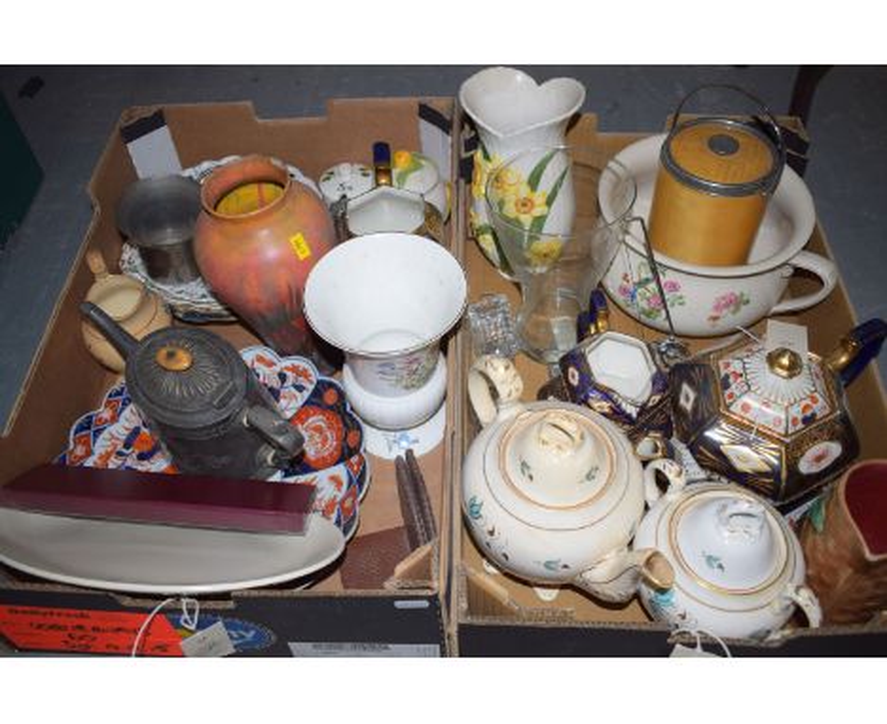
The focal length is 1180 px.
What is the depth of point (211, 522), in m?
1.080
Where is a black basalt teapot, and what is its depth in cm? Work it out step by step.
Location: (201, 400)
Edge pixels: (82, 304), (283, 465)
Size in pixels = sqrt((283 - 82)^2 + (465 - 304)^2) = 258 px
True size ≈ 24.3 cm
Depth = focal length * true size / size in pixels = 1180 * 24.3 / 258 = 111.1 cm
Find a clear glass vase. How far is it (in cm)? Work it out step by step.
Location: (556, 235)
Edge pixels: (546, 362), (563, 146)
Size in pixels = sqrt((563 - 546)^2 + (362 - 146)^2) = 217 px
True size ≈ 23.5 cm
Depth = focal length * true size / size in pixels = 1180 * 23.5 / 217 = 127.8 cm
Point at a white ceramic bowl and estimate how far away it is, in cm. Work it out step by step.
Location: (715, 285)
Edge pixels: (616, 253), (836, 271)
Size in pixels = sqrt((836 - 616)^2 + (271 - 253)^2) = 221 px
True size ≈ 23.4 cm
Depth = focal length * true size / size in pixels = 1180 * 23.4 / 221 = 124.9 cm
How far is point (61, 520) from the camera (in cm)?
112.5
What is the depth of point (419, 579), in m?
1.085
